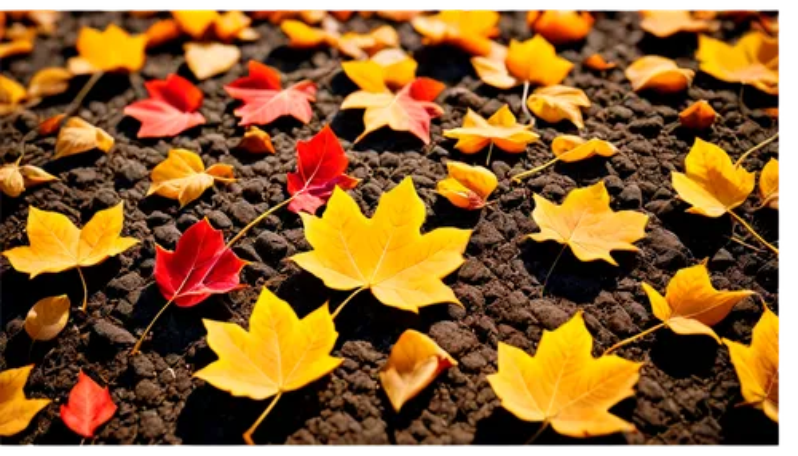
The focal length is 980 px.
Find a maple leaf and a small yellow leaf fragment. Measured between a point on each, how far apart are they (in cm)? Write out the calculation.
Maple leaf: pixel (383, 249), depth ≈ 56.0 cm
Small yellow leaf fragment: pixel (412, 367), depth ≈ 53.4 cm
Offset in the image plane ≈ 6.6 cm
Depth offset = 56.0 - 53.4 = 2.6 cm
Distance = √(offset in the image plane² + depth offset²) = √(6.6² + 2.6²) = 7.1 cm
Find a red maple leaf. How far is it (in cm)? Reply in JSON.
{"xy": [270, 96], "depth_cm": 69.7}
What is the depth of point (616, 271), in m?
0.584
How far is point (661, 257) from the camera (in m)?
0.590
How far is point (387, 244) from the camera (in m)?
0.560
